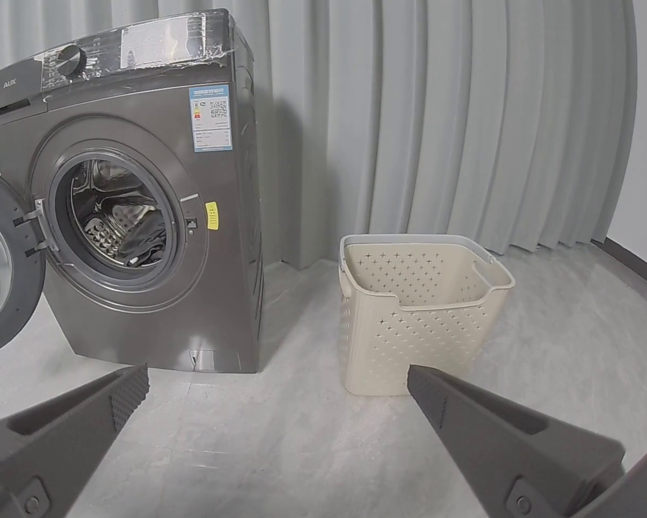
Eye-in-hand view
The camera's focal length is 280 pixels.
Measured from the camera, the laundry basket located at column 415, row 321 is 57.1 centimetres away.
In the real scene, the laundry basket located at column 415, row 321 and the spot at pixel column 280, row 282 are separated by 67.4 centimetres, point to point.
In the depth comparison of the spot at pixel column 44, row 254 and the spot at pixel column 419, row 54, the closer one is the spot at pixel column 44, row 254.
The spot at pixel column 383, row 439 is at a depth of 60.5 centimetres.
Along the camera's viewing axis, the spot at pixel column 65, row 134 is 35.5 centimetres out.
